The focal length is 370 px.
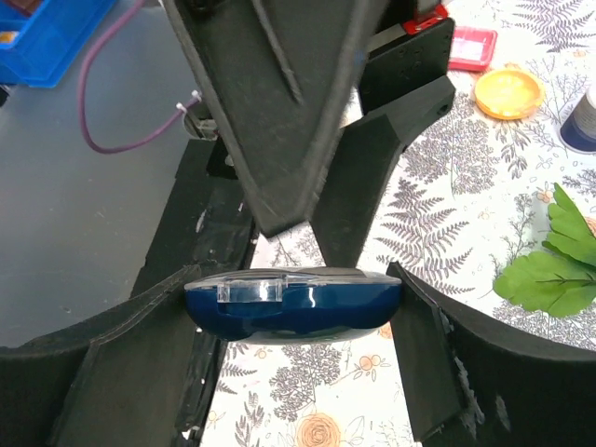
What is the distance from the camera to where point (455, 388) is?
0.083 m

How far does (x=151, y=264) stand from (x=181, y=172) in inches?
5.04

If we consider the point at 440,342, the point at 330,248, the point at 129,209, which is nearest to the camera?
the point at 440,342

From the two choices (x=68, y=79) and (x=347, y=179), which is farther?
(x=68, y=79)

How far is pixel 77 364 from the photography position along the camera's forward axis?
6.4 centimetres

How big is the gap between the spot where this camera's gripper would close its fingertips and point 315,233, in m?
0.045

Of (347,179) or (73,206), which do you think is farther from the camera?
(73,206)

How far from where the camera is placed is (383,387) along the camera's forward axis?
1.096ft

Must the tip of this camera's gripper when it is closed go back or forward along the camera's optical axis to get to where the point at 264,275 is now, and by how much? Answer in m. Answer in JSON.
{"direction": "back", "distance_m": 0.042}

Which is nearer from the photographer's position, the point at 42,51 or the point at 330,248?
the point at 330,248

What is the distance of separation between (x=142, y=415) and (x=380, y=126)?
16.9 cm

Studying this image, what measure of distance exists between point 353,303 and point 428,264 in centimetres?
30.2

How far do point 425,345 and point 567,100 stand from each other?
471 millimetres

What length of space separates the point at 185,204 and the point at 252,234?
0.101 m

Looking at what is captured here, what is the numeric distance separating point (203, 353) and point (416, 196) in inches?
11.29

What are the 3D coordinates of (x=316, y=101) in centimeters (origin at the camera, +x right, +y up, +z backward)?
(0.5, 3.3, -9.7)

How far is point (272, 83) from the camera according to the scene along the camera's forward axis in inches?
3.99

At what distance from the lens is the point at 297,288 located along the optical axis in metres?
0.094

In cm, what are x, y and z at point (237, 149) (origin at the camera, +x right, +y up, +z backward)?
(-1.6, 2.1, -9.9)

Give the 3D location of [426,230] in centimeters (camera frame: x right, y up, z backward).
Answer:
(13.7, -0.3, -39.1)

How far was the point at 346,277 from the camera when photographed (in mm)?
103

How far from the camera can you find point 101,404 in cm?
7.1

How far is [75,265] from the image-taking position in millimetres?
450

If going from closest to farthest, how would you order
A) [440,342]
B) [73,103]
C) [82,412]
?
[82,412] → [440,342] → [73,103]

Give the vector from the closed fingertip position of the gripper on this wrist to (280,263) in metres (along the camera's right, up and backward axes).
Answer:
(-0.018, -0.020, -0.255)

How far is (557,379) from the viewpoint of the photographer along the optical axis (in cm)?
5.1

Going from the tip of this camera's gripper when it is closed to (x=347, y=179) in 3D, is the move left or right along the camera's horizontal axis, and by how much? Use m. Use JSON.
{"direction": "right", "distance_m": 0.027}
